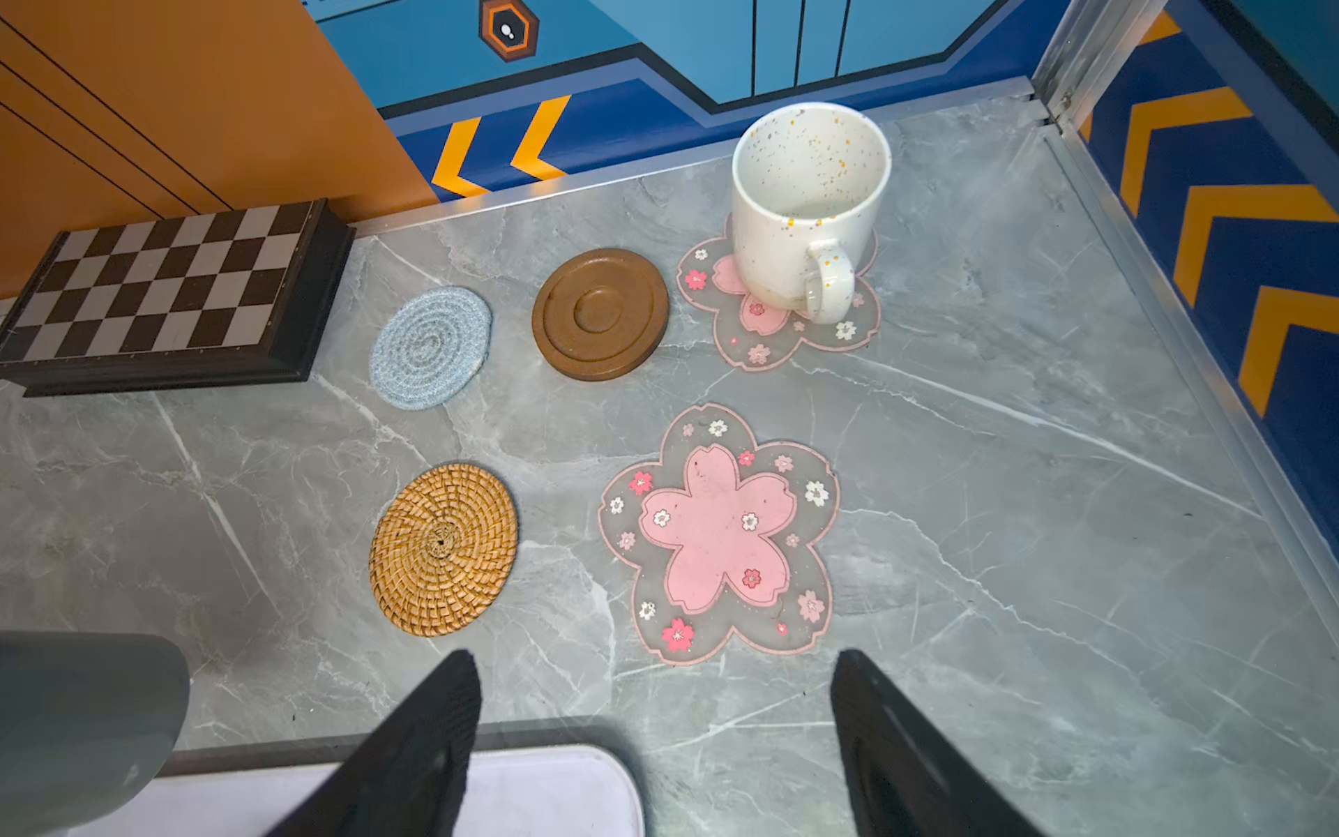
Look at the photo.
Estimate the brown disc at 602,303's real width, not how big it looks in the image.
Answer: 0.109 meters
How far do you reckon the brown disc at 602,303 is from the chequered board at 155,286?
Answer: 0.415 meters
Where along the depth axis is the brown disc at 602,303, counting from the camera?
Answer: 0.374 meters
